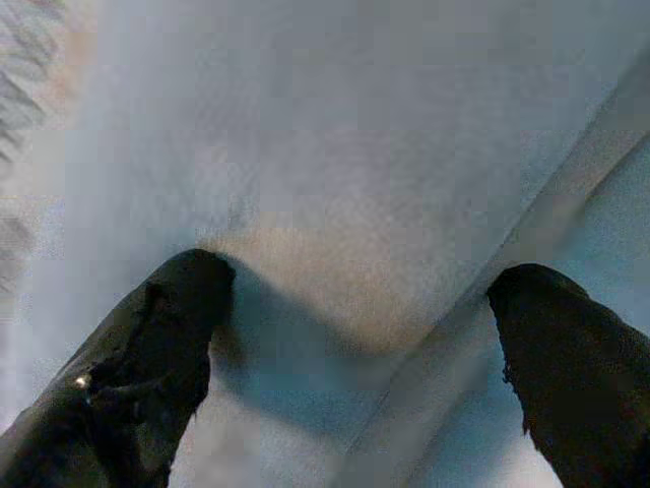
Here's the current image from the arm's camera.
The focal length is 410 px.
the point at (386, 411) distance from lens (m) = 0.099
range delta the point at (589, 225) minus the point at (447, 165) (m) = 0.024
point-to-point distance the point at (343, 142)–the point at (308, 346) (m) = 0.045
